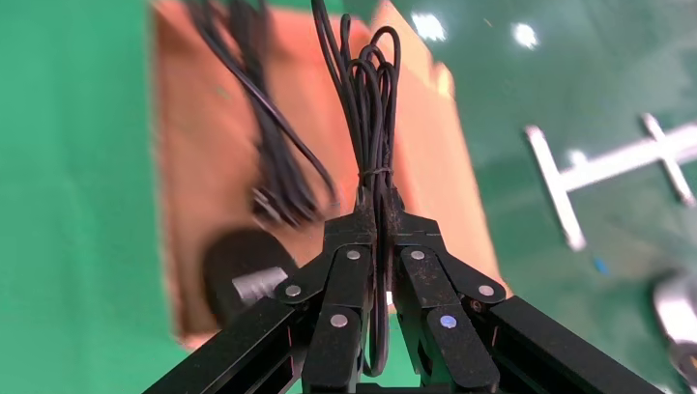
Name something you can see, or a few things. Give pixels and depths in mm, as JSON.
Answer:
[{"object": "mouse", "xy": [242, 272], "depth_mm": 297}]

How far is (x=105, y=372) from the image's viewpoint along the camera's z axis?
27.1 cm

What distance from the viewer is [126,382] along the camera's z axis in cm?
27.4

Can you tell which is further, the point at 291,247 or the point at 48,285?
the point at 291,247

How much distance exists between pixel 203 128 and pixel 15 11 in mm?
156

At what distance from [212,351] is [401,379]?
32.1 centimetres

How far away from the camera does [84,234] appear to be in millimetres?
288

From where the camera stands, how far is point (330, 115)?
0.403 metres

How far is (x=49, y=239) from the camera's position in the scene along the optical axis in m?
0.277

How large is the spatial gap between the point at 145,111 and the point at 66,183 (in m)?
0.079

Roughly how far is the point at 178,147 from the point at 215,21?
0.332ft

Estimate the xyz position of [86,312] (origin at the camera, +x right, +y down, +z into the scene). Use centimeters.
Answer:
(-17.1, 7.6, 27.5)

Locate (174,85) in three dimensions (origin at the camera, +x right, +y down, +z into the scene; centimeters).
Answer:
(-14.3, -9.2, 34.6)

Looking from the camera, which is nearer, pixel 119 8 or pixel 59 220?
pixel 59 220

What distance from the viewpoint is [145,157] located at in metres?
0.322

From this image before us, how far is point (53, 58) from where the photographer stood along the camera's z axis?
1.024 ft

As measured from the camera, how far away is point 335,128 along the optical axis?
40.1 centimetres
